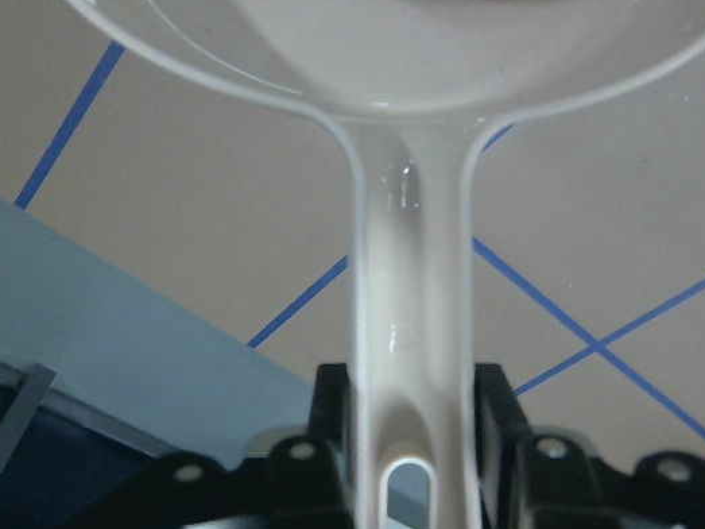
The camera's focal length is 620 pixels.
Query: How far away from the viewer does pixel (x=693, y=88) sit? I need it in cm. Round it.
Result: Around 40 centimeters.
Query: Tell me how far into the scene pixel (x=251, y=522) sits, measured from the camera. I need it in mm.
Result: Estimated at 100 millimeters.
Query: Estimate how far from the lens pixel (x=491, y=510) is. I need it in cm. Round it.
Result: Its depth is about 13 centimeters.
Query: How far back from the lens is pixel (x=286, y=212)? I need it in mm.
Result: Maybe 475 millimeters.
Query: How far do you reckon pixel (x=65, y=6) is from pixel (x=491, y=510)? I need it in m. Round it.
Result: 0.41 meters
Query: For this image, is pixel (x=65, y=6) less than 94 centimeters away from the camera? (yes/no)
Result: Yes.
